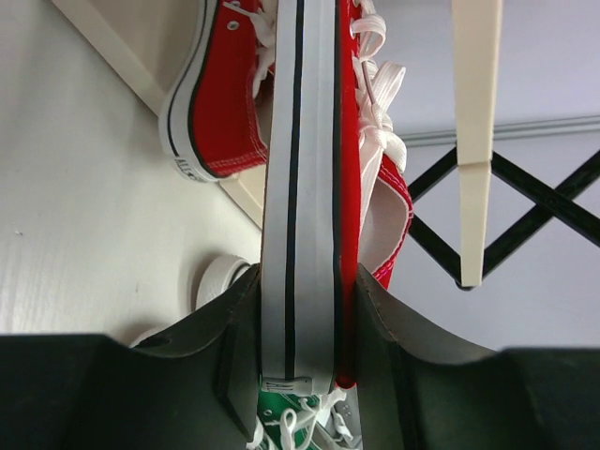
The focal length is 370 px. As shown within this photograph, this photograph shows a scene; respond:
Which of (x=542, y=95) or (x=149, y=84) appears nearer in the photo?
(x=149, y=84)

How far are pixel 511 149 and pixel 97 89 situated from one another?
0.945 m

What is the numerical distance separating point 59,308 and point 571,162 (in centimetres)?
102.6

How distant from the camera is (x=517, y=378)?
0.033m

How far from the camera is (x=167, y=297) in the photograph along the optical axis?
0.947 feet

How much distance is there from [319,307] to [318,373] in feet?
0.070

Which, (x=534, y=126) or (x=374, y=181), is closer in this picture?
(x=374, y=181)

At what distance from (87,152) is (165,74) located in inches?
2.98

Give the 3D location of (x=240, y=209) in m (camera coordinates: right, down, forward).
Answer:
(-0.067, -0.017, 0.384)

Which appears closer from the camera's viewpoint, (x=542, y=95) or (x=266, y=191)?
(x=266, y=191)

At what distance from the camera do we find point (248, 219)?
1.309 feet

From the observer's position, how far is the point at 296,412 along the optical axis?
1.141 ft

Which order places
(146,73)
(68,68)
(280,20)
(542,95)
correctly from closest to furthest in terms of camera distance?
1. (280,20)
2. (68,68)
3. (146,73)
4. (542,95)

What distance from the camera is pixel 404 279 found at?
0.956m

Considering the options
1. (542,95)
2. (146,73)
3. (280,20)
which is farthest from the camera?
(542,95)

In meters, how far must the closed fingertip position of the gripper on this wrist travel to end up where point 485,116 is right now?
0.150

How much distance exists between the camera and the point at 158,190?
0.922 feet

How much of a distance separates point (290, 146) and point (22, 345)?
4.10 inches

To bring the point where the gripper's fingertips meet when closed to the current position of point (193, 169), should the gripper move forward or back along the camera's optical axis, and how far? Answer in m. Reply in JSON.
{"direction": "forward", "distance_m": 0.094}

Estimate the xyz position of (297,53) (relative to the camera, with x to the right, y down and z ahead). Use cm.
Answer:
(-0.3, -6.4, 13.7)

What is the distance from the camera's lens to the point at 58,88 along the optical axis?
0.211 meters

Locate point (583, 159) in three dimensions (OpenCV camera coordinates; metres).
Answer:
(0.650, -0.154, 0.845)

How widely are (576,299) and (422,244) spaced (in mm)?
559

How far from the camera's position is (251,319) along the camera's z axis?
0.105 m

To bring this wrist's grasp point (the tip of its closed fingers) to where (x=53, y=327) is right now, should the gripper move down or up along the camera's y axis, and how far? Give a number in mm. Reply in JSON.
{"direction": "down", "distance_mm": 39}

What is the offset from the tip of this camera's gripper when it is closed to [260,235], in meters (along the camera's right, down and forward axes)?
(-0.052, -0.008, 0.271)

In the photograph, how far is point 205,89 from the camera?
8.76 inches
